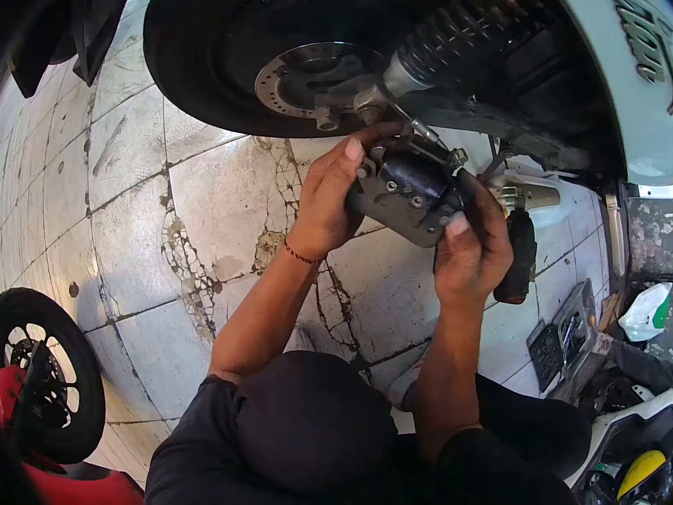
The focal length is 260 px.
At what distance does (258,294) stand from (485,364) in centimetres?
72.0

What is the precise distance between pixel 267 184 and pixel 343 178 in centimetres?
39.4

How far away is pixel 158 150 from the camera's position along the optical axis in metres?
0.490

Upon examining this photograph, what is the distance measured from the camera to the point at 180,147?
1.654 feet

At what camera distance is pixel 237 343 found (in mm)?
294

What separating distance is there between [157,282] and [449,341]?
1.983ft

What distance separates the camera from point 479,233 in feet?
0.679

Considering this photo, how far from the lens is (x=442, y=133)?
1.997ft

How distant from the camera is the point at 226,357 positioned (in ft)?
0.963

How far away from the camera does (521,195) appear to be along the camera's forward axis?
1.203 ft

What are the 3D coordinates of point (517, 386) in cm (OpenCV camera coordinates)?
(63.7, 48.8, 67.1)

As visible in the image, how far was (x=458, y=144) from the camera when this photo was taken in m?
0.622

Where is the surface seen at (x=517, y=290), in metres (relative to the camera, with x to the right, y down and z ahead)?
(0.299, 0.064, 0.351)

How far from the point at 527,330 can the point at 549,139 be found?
65.8 centimetres

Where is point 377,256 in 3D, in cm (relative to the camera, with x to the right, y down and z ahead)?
(9.2, 1.0, 57.6)

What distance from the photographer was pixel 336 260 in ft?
1.843

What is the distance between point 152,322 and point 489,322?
2.983 ft
